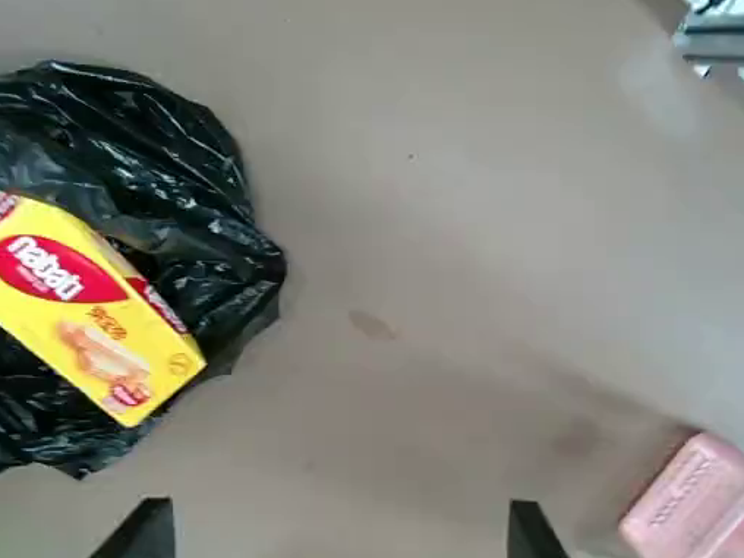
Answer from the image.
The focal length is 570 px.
What's the sideways correction so the jaws line up with the black bag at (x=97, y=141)? Roughly is fine. Answer: 22 cm left
The black bag — how far ahead of the fingertips along the approach axis? Roughly is fine. Answer: 32 cm
Gripper vs the black bag in the camera picture: move up or move down to point straight at it? Answer: Up
